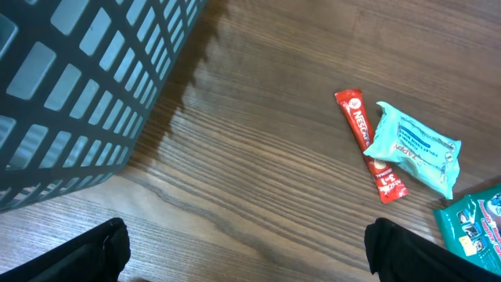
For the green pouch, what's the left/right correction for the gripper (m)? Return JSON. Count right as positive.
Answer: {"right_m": 0.270}
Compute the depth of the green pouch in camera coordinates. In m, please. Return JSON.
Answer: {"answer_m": 0.313}
